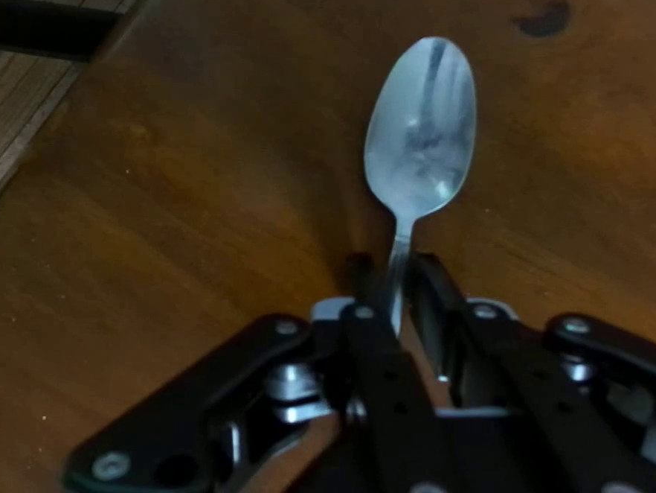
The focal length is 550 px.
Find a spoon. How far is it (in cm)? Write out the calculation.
Location: (422, 129)
Edge pixels: (365, 171), (454, 195)
Apparent size = sqrt((454 - 365)^2 + (195 - 171)^2) = 92 px
True size ≈ 2.9 cm
Distance from the camera = focal length * true size / apparent size = 550 * 2.9 / 92 = 17.3 cm
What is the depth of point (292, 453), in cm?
17.2
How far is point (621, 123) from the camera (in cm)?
18.1
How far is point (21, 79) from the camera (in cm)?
99.0
